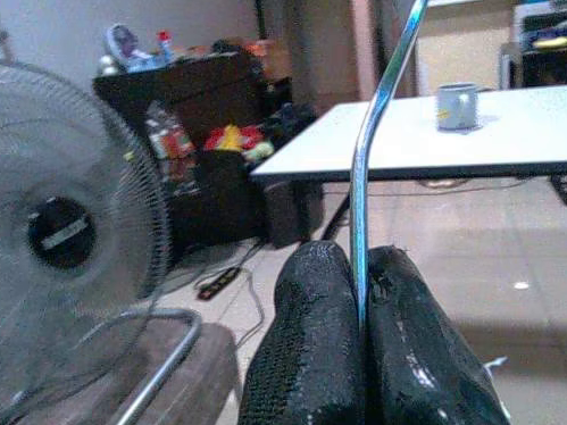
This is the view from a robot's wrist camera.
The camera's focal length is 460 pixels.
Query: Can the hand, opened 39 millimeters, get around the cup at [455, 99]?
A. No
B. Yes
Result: A
